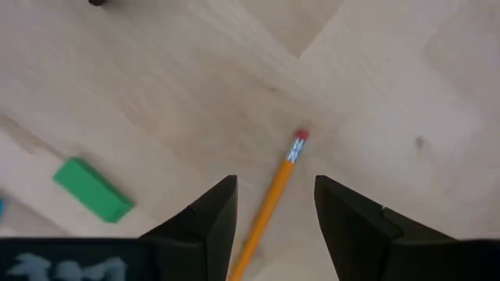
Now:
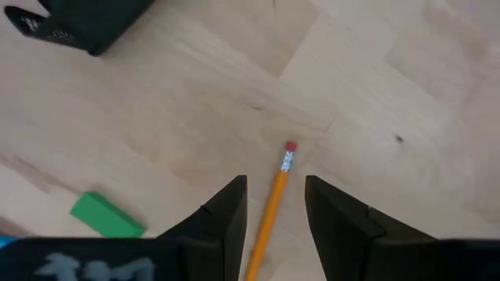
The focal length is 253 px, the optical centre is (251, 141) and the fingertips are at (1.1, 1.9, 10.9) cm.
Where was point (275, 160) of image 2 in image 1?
[282, 148]
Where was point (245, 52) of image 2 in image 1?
[266, 25]
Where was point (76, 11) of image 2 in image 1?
out of view
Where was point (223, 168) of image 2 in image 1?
[224, 151]
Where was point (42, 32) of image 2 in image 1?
out of view
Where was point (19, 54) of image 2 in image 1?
out of view
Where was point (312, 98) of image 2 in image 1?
[331, 86]
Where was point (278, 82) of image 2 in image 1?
[298, 63]
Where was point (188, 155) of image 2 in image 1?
[188, 132]
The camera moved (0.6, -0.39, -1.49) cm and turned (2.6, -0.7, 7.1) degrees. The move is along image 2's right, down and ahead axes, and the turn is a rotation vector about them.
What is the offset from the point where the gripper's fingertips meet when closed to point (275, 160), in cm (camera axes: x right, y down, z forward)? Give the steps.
Match in image 1: (282, 148)
Lens distortion: small, but the point shifts too little to triangulate reliably
Estimated depth: about 17.6 cm
Right of the camera = (x - centre x) * depth / focal length = (275 - 251) * 17.6 / 253 = 1.7 cm
Down from the camera = (y - centre y) * depth / focal length = (160 - 141) * 17.6 / 253 = 1.3 cm
From the fingertips = (right, down, depth) - fingertips = (1.7, 1.3, 17.6) - (1.1, 1.9, 10.9) = (0.6, -0.6, 6.7) cm
Between the fingers? no
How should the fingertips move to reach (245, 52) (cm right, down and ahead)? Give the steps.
Match in image 1: (266, 25)
Lens distortion: small
Without the rotation = (266, 25) rotated by (-2.6, 0.7, -7.1) degrees = (255, 37)
Disparity in y = 37 - 52 = -15 px
Pixels from centre = 37 - 141 = -104 px
Depth = (focal length * move down - pixels from centre * move ahead) / disparity = (253 * (-0.39) - (-104) * (-1.49)) / (-15) = (-98.67 - 154.96) / (-15) = -253.63 / (-15) = 16.9 cm
Right of the camera = (x - centre x) * depth / focal length = (245 - 251) * 16.9 / 253 = -0.4 cm
Down from the camera = (y - centre y) * depth / focal length = (52 - 141) * 16.9 / 253 = -5.9 cm
From the fingertips = (right, down, depth) - fingertips = (-0.4, -5.9, 16.9) - (1.1, 1.9, 10.9) = (-1.5, -7.8, 6.0) cm
Between the fingers? no
